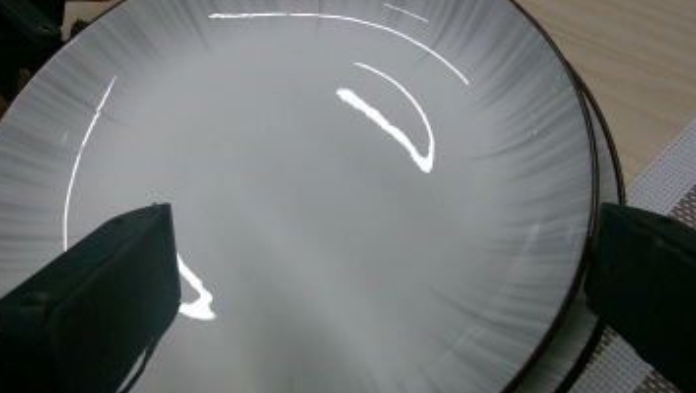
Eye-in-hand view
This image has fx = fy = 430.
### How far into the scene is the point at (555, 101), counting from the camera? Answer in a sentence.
Seen from the camera, the point at (555, 101) lies at a depth of 141 millimetres.

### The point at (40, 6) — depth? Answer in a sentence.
Looking through the camera, the point at (40, 6) is about 213 millimetres away.

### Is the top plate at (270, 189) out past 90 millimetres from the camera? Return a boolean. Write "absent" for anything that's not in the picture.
true

